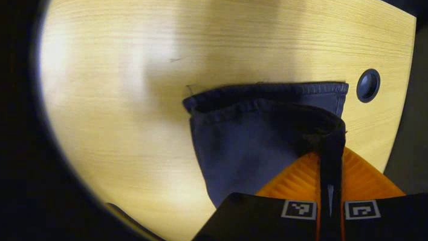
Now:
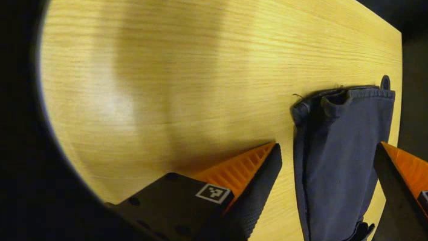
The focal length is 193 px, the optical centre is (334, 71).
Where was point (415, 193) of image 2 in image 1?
on the gripper
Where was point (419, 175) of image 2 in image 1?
on the gripper
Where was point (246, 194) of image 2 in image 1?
on the gripper
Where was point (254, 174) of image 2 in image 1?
on the gripper
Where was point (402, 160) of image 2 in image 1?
on the gripper
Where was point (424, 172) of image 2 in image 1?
on the gripper
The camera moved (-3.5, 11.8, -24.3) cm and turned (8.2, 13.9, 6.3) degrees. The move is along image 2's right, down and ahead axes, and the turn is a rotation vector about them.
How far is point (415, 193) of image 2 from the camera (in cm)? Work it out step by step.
In image 1: it moves with the camera, so can't triangulate
Depth ~ 7.0 cm
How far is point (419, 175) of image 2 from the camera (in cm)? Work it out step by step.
In image 1: it moves with the camera, so can't triangulate
Depth ~ 8.6 cm
